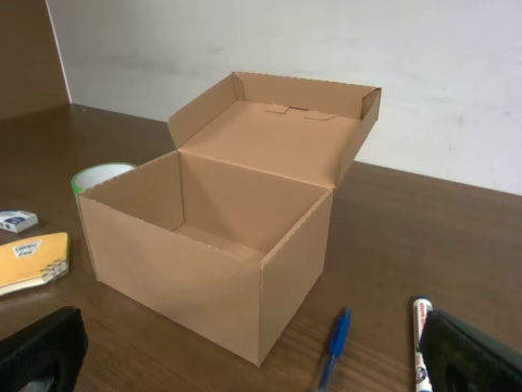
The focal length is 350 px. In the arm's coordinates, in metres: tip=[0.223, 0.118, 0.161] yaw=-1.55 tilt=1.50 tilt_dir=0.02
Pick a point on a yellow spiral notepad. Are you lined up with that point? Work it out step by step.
Yellow spiral notepad: at (19, 265)
Where the gripper would land if lowered straight down: below the image
Offset right in the image ≈ -0.245 m
Offset up in the image ≈ 0.213 m
Image right, in the arm's axes = (cos(yaw), sin(yaw)) = (cos(-1.55), sin(-1.55)) = (0.021, -1.000)
Image up, in the arm's axes = (-sin(yaw), cos(yaw)) = (1.000, 0.021)
Move = offset right × image right + offset up × image up = -0.245 × (0.021, -1.000) + 0.213 × (1.000, 0.021) = (0.208, 0.249) m
Target = tip + move = (0.223, 0.118) + (0.208, 0.249) = (0.431, 0.367) m
Length of the move = √(0.208² + 0.249²) = 0.324 m
Lined up (within 0.02 m)? 0.324 ≥ 0.02, so no
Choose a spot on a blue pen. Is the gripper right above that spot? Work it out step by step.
Blue pen: at (333, 343)
Where the gripper would land if lowered straight down: below the image
Offset right in the image ≈ 0.064 m
Offset up in the image ≈ 0.131 m
Image right, in the arm's axes = (cos(yaw), sin(yaw)) = (cos(-1.55), sin(-1.55)) = (0.021, -1.000)
Image up, in the arm's axes = (-sin(yaw), cos(yaw)) = (1.000, 0.021)
Move = offset right × image right + offset up × image up = 0.064 × (0.021, -1.000) + 0.131 × (1.000, 0.021) = (0.132, -0.061) m
Target = tip + move = (0.223, 0.118) + (0.132, -0.061) = (0.355, 0.057) m
Length of the move = √(0.132² + (-0.061)²) = 0.145 m
Lined up (within 0.02 m)? 0.145 ≥ 0.02, so no
